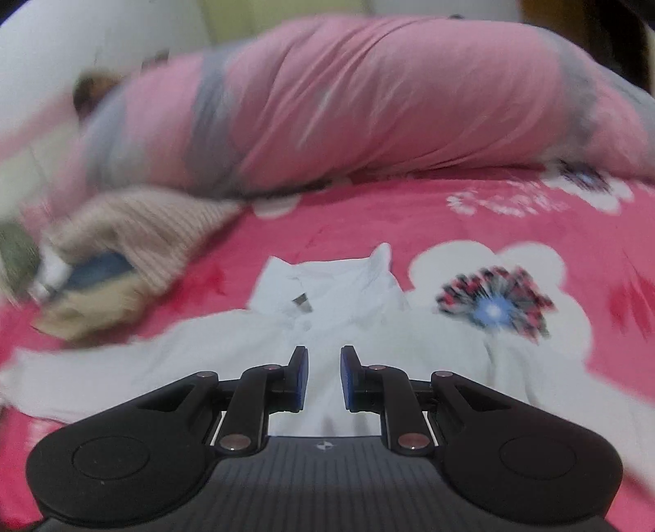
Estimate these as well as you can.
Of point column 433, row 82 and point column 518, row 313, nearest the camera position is point column 518, row 313.
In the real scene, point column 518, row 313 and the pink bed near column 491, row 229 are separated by 14.2 centimeters, point to point.
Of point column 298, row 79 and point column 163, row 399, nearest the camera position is point column 163, row 399.
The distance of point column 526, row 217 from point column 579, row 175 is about 23.5 centimeters.
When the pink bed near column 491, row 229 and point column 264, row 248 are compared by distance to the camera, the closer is the pink bed near column 491, row 229.
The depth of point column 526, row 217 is 36.4 centimeters.
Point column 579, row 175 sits 41.0 centimeters from the camera.
